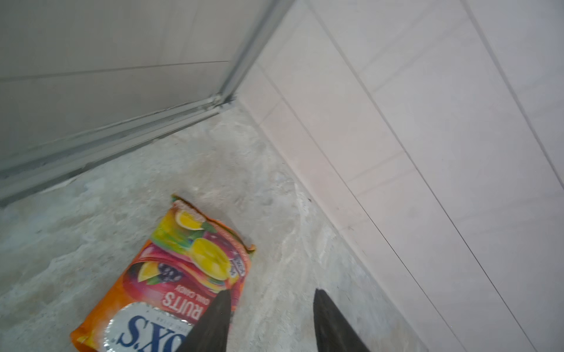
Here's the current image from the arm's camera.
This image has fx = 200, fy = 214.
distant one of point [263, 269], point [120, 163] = point [263, 269]
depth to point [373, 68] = 0.32 meters
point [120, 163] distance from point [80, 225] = 0.07 meters
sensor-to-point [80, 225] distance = 0.18 meters
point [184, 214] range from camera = 0.21 meters
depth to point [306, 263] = 0.35 meters
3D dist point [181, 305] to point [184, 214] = 0.08 meters
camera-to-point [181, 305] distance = 0.18 meters
